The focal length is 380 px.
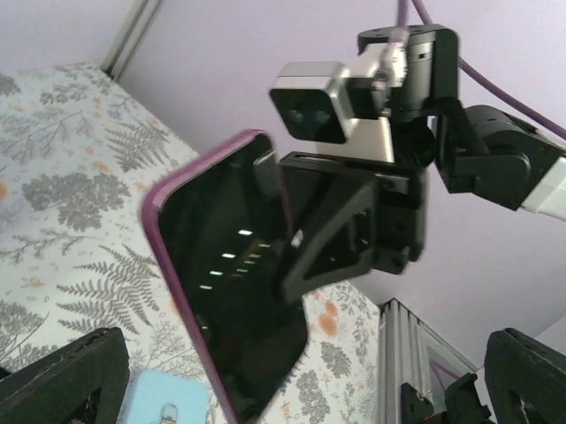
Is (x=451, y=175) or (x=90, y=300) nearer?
(x=451, y=175)

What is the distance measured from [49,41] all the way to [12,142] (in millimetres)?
189

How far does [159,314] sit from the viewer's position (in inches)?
17.20

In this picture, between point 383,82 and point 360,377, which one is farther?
point 360,377

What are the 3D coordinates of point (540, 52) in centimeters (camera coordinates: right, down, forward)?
(39.5, -24.5, 56.3)

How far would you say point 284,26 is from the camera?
0.640m

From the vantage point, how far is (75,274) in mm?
404

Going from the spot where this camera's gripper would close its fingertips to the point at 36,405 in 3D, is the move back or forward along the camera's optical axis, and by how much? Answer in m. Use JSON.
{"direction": "back", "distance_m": 0.028}

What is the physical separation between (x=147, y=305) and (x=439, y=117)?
357 mm

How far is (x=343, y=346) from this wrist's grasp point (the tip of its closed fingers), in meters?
0.552

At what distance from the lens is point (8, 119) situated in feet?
1.580

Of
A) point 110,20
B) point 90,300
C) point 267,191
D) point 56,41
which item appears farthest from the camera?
point 110,20

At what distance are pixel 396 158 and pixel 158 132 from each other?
50.8cm

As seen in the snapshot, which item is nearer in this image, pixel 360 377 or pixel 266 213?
pixel 266 213

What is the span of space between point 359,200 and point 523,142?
0.502 ft

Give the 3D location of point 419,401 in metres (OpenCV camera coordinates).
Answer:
(0.223, 0.310, 0.613)

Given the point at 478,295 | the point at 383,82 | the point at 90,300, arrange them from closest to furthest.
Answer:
the point at 383,82, the point at 90,300, the point at 478,295

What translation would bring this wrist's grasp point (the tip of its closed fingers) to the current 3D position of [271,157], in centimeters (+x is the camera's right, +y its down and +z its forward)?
(-1.1, -5.8, 7.6)

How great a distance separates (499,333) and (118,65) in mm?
786

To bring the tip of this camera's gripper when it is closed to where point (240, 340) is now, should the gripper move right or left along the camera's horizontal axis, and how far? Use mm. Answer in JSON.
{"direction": "left", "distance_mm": 26}

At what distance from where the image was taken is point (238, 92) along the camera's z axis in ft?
2.310

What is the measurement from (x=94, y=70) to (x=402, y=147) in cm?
60.1

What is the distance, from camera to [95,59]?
684 mm

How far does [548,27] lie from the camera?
21.58 inches

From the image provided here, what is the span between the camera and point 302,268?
201 millimetres

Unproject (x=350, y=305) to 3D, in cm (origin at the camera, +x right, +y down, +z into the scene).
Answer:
(12.5, 17.2, 70.1)

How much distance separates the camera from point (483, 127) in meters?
0.288
